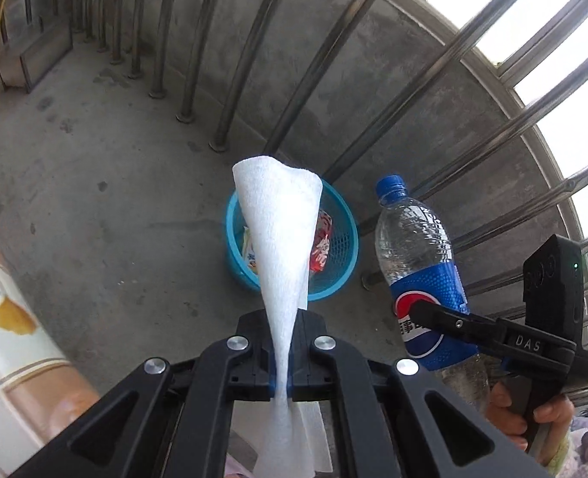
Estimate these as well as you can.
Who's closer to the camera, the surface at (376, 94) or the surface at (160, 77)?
surface at (376, 94)
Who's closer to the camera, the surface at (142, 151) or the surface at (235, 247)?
surface at (235, 247)
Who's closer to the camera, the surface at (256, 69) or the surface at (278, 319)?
surface at (278, 319)
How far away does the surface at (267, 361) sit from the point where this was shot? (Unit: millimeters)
77
